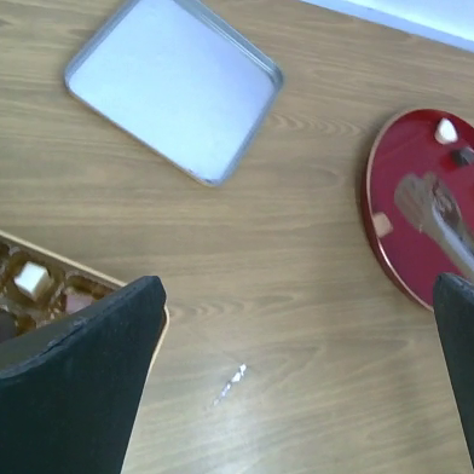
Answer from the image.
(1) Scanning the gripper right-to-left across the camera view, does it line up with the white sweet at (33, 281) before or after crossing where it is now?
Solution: after
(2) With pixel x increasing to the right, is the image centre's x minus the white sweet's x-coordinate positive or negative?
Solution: positive
